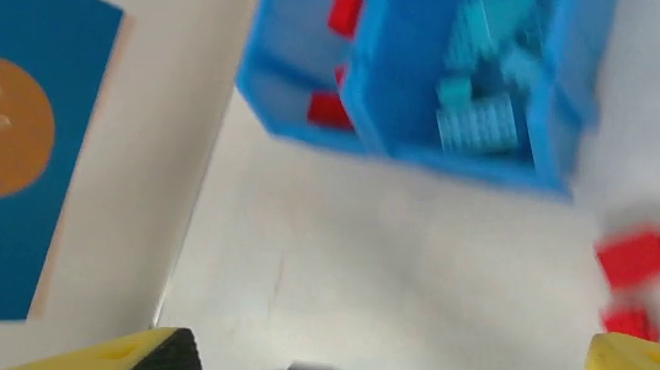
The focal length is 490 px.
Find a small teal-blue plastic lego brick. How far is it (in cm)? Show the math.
Location: (482, 127)
Opposite edges: (439, 135), (514, 120)
Span in the image = √((514 − 439)² + (135 − 120)²) = 76 px
Physical span ≈ 6.2 cm
Distance = focal length × physical span ÷ span in the image = 490 × 6.2 ÷ 76 = 40.0 cm
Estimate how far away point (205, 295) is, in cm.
60.8
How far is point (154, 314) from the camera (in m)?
0.727
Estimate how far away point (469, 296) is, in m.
0.398
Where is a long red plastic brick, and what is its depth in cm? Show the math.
Location: (635, 258)
Opposite edges: (629, 235), (648, 281)
Span in the image = √((648 − 629)² + (281 − 235)²) = 50 px
Physical span ≈ 3.0 cm
Distance = focal length × physical span ÷ span in the image = 490 × 3.0 ÷ 50 = 29.4 cm
